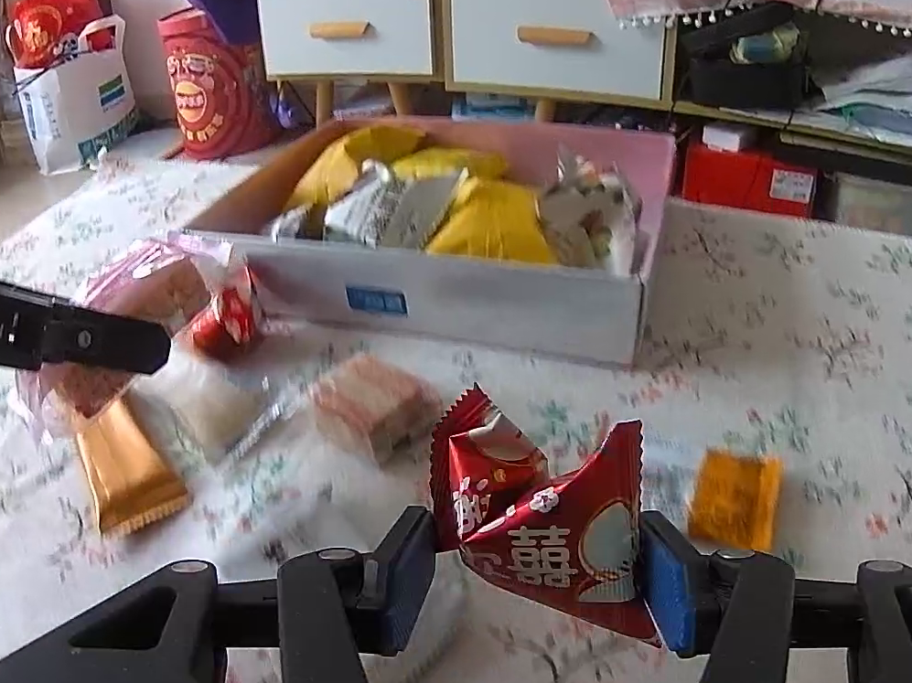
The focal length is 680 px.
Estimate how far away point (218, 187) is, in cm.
48.5
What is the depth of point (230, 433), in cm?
26.9
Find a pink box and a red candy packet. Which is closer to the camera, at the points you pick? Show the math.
Pink box: at (501, 304), depth ≈ 30.3 cm
Red candy packet: at (558, 543), depth ≈ 11.9 cm
Comparison: 11.9 < 30.3
Answer: red candy packet
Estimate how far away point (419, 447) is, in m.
0.268
